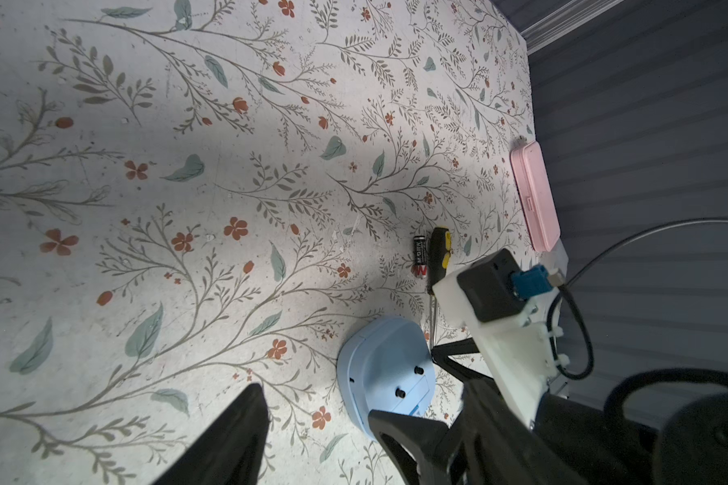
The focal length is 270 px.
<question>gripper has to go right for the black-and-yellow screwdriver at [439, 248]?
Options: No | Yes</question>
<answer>Yes</answer>
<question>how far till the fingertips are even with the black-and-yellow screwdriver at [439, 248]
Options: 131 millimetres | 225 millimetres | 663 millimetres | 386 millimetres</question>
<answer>225 millimetres</answer>
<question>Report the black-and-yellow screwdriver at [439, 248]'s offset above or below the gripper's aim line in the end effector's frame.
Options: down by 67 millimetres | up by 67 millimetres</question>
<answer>down by 67 millimetres</answer>
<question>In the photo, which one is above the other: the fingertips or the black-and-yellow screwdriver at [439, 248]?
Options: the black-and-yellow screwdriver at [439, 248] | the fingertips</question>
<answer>the black-and-yellow screwdriver at [439, 248]</answer>
